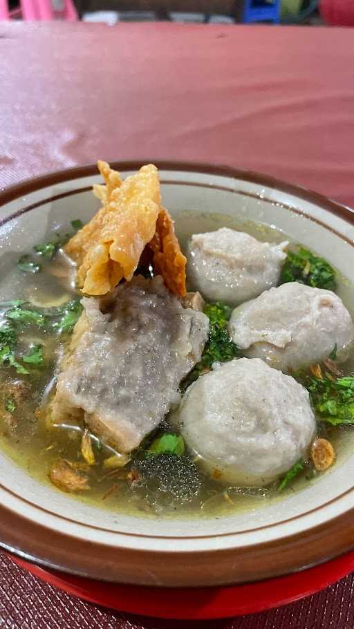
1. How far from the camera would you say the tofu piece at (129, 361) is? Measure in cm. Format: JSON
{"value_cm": 23.9}
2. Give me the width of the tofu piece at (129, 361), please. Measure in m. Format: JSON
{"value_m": 0.048}
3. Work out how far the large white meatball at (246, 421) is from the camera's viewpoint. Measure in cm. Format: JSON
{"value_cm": 22.3}
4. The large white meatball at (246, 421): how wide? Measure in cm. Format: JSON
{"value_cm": 4.0}
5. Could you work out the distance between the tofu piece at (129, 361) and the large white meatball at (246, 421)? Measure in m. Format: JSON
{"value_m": 0.042}
